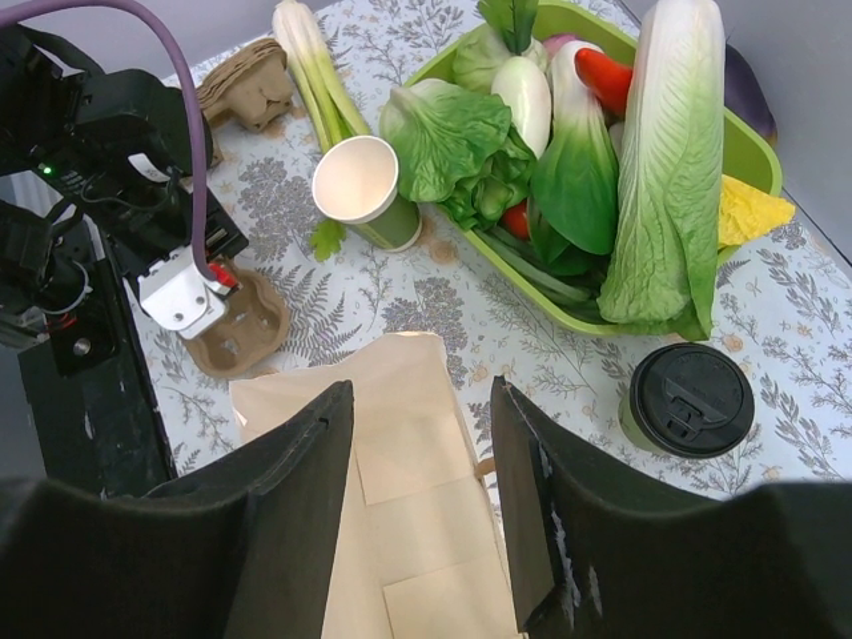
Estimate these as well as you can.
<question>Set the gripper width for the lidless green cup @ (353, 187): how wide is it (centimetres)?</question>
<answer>About 7.3 cm, judging by the image.</answer>
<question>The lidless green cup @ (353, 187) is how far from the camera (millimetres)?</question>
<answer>502 mm from the camera.</answer>
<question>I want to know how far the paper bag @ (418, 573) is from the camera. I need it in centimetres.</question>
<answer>Its depth is about 47.9 cm.</answer>
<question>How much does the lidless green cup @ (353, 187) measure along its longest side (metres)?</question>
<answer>I make the lidless green cup @ (353, 187) about 0.110 m.</answer>
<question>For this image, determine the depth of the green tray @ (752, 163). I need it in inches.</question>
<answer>Roughly 19.7 in from the viewpoint.</answer>
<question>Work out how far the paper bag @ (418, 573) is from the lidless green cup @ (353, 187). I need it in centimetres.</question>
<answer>Around 36.7 cm, point to point.</answer>
